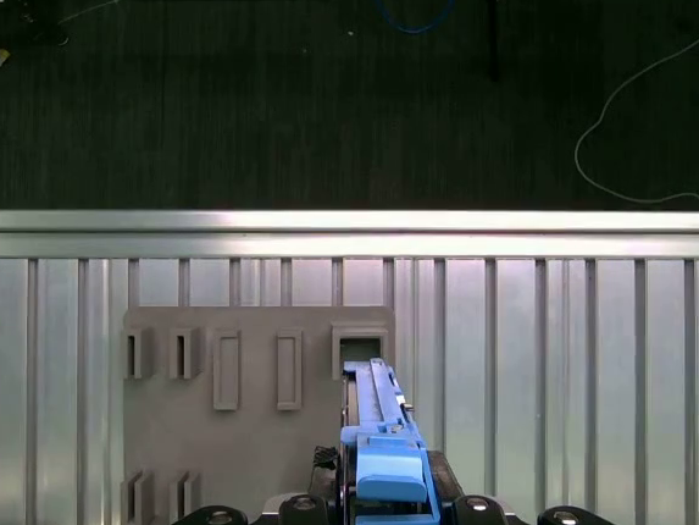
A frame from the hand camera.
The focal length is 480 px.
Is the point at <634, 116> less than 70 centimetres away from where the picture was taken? No
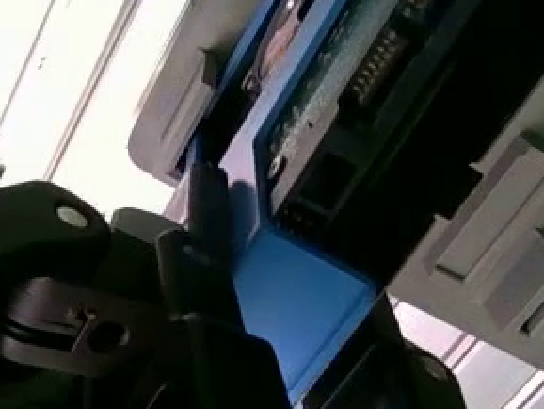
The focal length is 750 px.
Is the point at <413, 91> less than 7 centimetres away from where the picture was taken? No
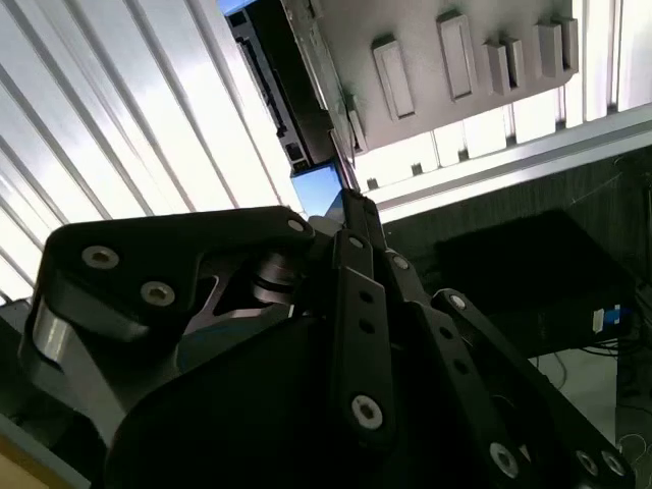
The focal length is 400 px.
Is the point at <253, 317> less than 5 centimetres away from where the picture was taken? No
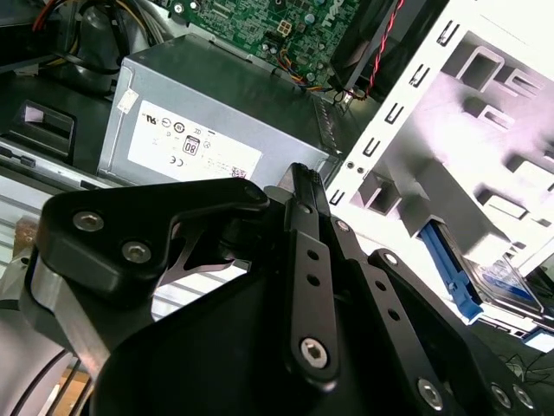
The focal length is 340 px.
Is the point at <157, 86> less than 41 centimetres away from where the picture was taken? Yes
